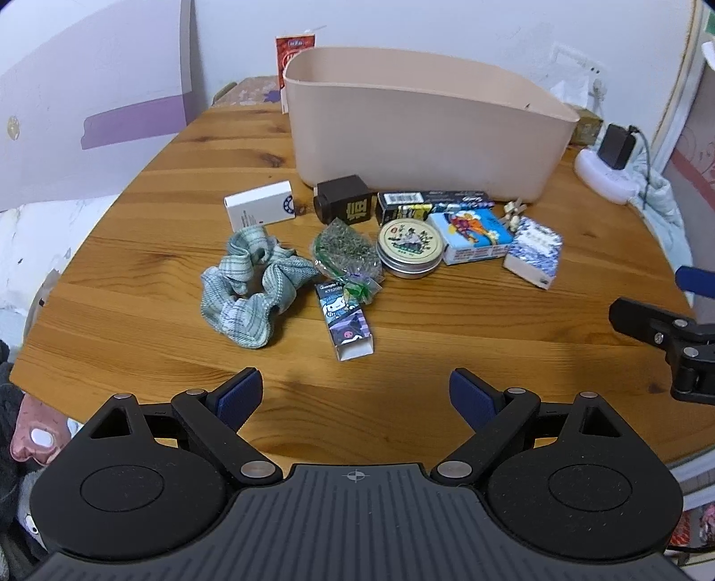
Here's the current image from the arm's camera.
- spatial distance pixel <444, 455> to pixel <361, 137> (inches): 10
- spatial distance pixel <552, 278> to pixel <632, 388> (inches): 5
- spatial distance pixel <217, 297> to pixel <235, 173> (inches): 8
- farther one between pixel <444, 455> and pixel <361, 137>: pixel <361, 137>
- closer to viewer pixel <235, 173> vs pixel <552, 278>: pixel <552, 278>
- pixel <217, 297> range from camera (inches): 8
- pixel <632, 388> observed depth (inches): 8
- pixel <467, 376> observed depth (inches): 5
